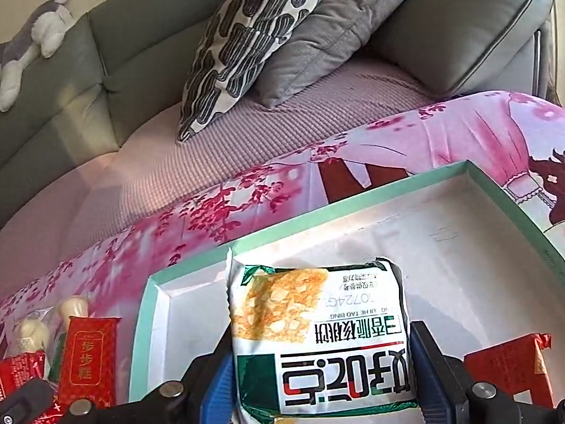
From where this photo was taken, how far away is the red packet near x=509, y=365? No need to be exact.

Maybe 132 mm.

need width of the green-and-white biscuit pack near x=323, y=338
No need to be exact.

About 57 mm, judging by the image.

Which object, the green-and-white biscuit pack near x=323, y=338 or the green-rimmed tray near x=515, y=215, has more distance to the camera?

Looks like the green-rimmed tray.

